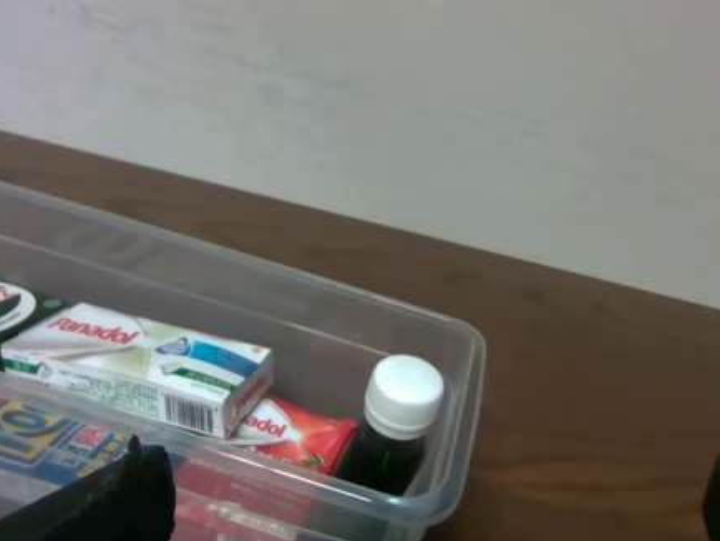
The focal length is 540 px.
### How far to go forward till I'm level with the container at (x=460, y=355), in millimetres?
174 millimetres

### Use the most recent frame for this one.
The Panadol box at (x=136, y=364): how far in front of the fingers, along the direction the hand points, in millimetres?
151 millimetres

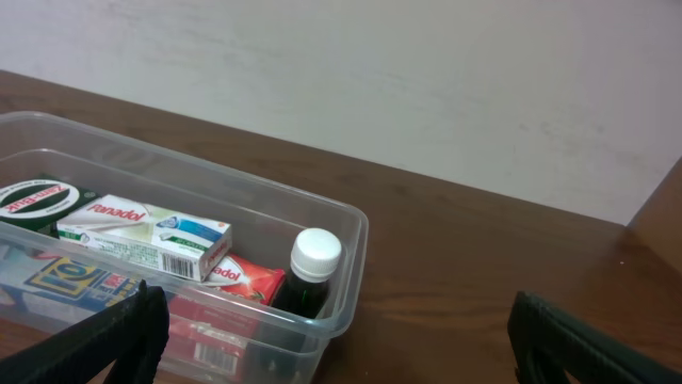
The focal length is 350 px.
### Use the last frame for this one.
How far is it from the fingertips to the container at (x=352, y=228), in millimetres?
189 millimetres

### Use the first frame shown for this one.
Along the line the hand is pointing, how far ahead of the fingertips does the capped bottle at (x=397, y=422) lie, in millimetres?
106 millimetres

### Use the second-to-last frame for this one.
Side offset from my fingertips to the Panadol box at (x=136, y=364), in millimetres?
148 millimetres to the left

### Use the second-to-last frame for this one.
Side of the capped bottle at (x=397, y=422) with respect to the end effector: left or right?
Left

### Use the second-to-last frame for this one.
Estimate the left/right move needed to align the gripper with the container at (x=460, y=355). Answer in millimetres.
11 millimetres to the right

